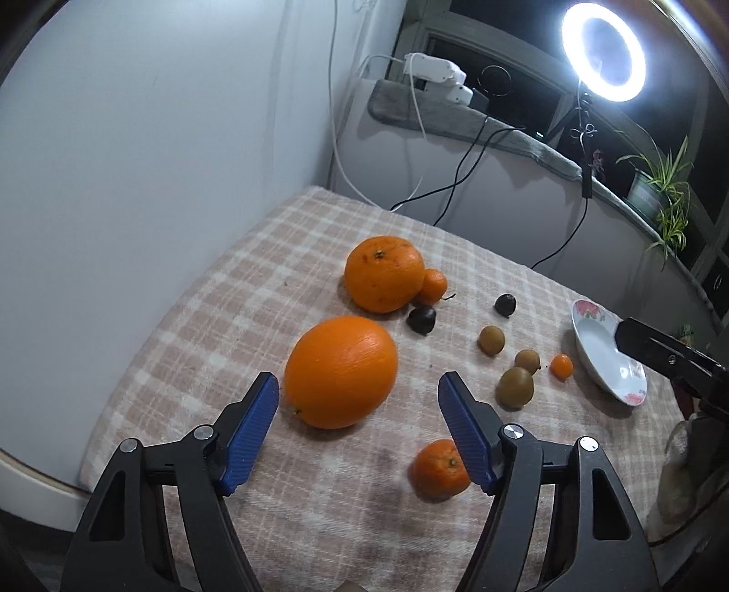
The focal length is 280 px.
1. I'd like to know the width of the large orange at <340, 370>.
2.7 inches or so.
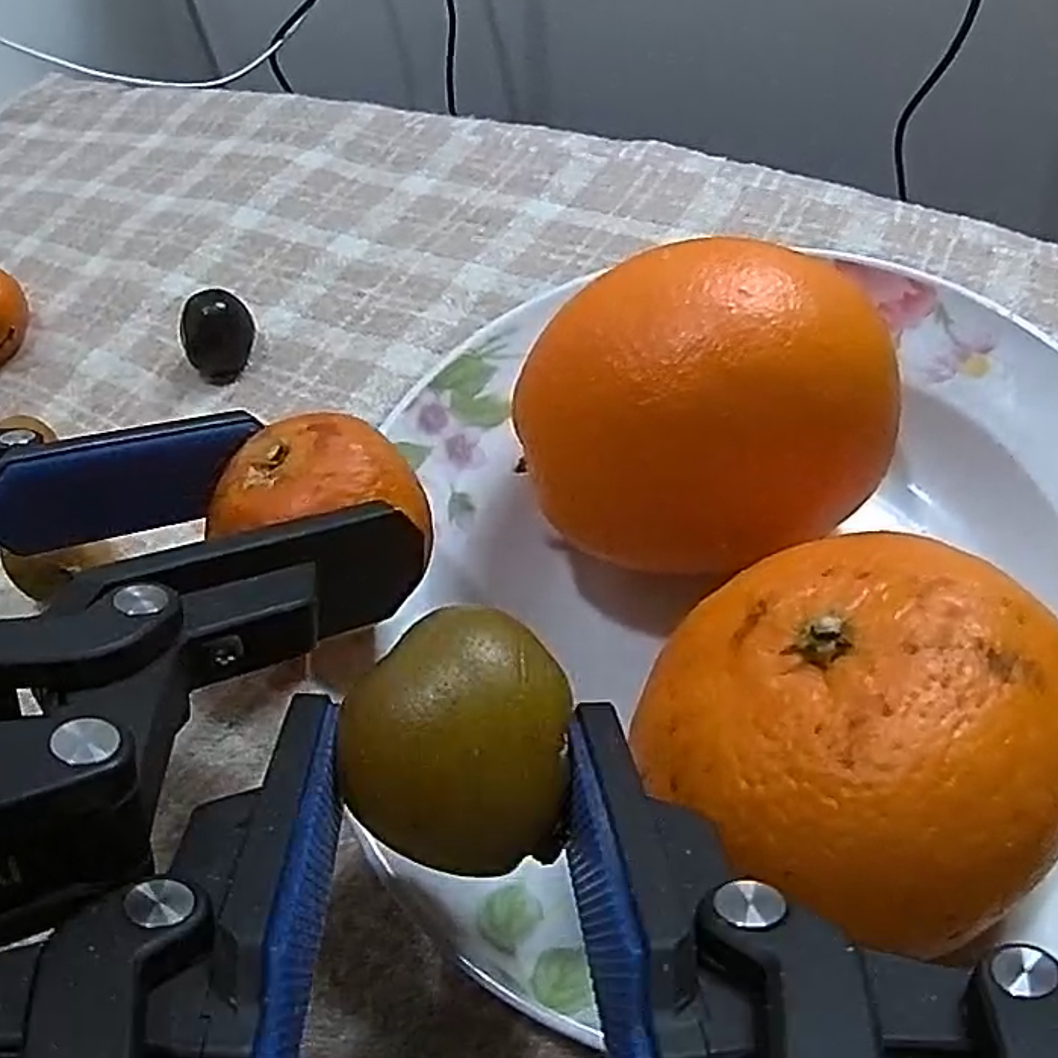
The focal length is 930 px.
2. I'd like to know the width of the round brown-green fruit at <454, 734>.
1.1 inches or so.
